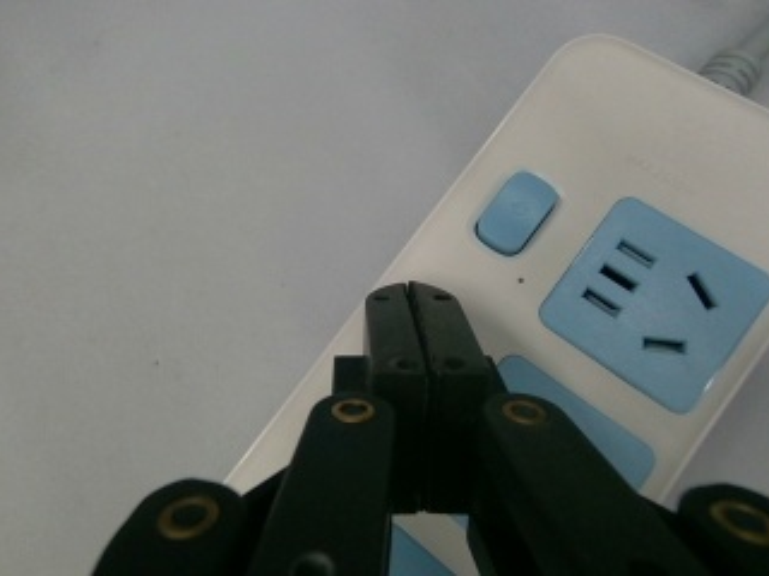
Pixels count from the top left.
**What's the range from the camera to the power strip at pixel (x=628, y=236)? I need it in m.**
About 0.108 m

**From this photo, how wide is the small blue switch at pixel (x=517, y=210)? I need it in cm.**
About 1.1 cm

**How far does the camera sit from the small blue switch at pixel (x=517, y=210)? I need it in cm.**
About 11.2 cm

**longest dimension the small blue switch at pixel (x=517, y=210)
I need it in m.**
About 0.018 m

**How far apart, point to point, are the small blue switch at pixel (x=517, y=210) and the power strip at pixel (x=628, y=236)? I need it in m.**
About 0.023 m

